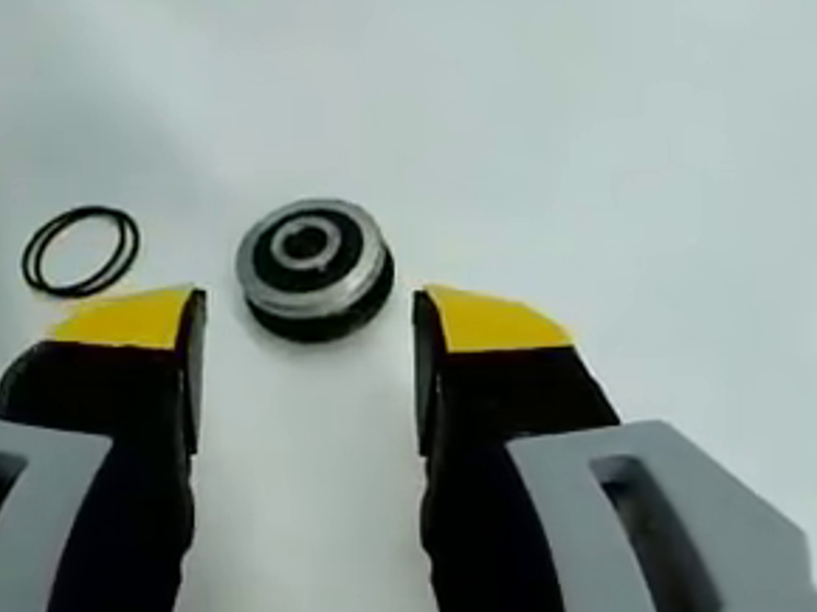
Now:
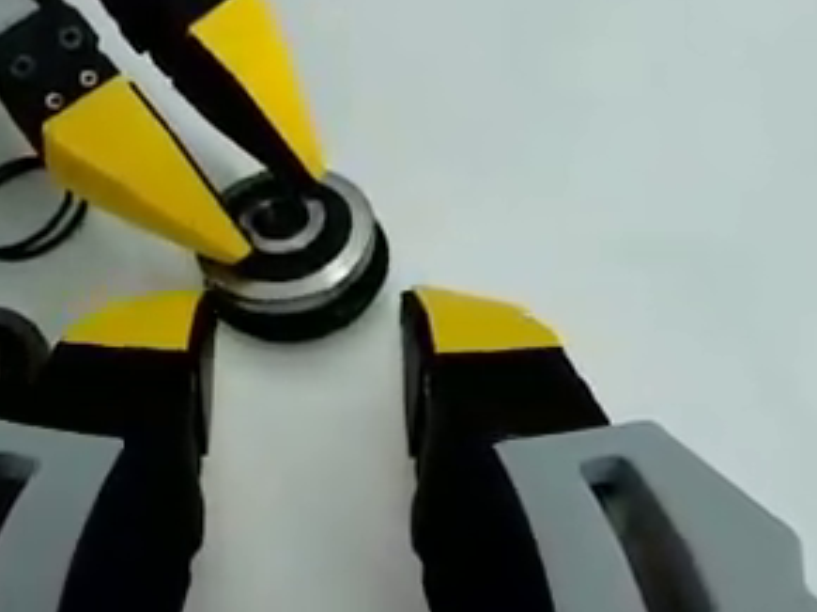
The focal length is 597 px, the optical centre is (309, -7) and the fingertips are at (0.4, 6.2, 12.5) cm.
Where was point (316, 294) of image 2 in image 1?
[328, 303]
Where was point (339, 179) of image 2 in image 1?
[349, 204]
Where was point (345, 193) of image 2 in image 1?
[355, 215]
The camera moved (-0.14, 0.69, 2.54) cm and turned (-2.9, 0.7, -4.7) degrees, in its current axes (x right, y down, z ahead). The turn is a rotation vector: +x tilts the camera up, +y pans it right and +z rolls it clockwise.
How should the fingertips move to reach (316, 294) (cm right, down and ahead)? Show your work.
Same point in image 1: (328, 303)
Lens distortion: too large to triangulate
Estimated depth ≈ 11.1 cm
Right of the camera ≈ 0.1 cm
Down from the camera ≈ 6.1 cm
Offset = (right, down, depth) - fingertips = (0.1, 6.1, 11.1) - (0.4, 6.2, 12.5) = (-0.3, -0.1, -1.4) cm
Would closing now pinch that exact spot? yes
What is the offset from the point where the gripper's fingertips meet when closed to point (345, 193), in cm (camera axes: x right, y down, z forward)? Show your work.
Same point in image 1: (355, 215)
Lens distortion: too large to triangulate
Estimated depth ≈ 13.3 cm
Right of the camera = (x - centre x) * depth / focal length = (345 - 309) * 13.3 / 597 = 0.8 cm
Down from the camera = (y - centre y) * depth / focal length = (193 - (-7)) * 13.3 / 597 = 4.5 cm
Offset = (right, down, depth) - fingertips = (0.8, 4.5, 13.3) - (0.4, 6.2, 12.5) = (0.4, -1.7, 0.8) cm
Would closing now pinch that exact spot? maybe
